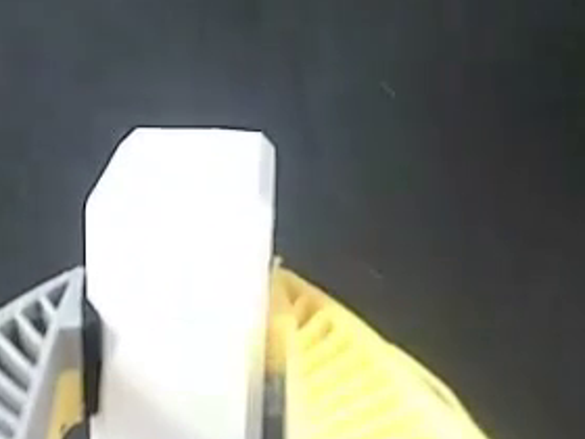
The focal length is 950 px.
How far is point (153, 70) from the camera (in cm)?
27.2
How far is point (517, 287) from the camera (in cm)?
23.1
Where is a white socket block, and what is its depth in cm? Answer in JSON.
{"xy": [178, 222], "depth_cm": 12.0}
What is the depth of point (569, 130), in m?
0.232
